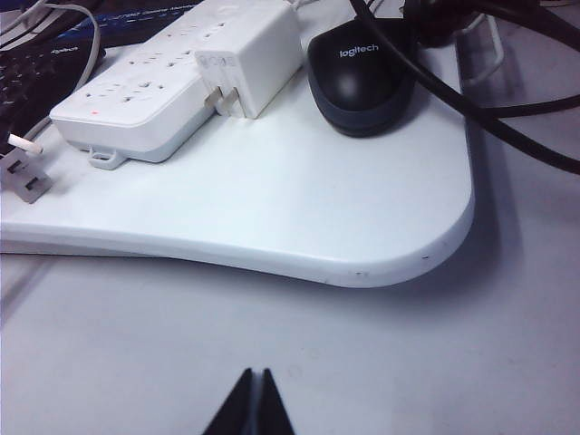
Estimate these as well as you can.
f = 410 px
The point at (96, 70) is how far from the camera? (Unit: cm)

The camera is 37.9 centimeters from the point at (96, 70).

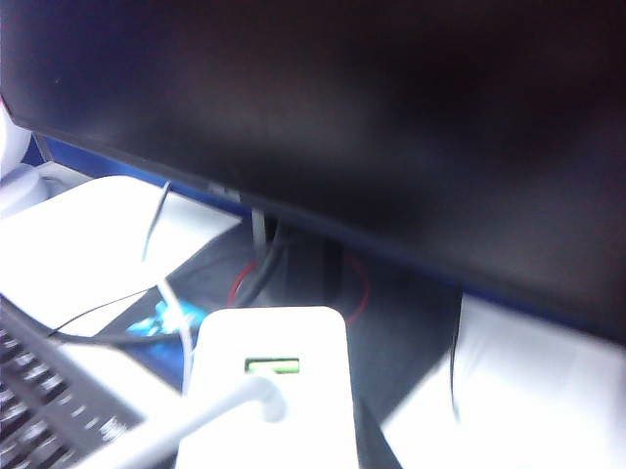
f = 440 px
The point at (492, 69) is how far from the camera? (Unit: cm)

The camera is 14.9 centimeters from the point at (492, 69).

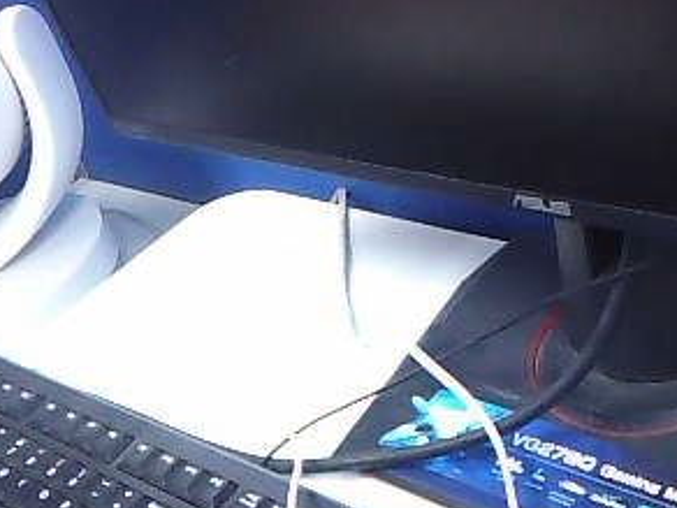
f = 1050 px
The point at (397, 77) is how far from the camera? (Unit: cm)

The camera is 44.8 centimeters from the point at (397, 77).

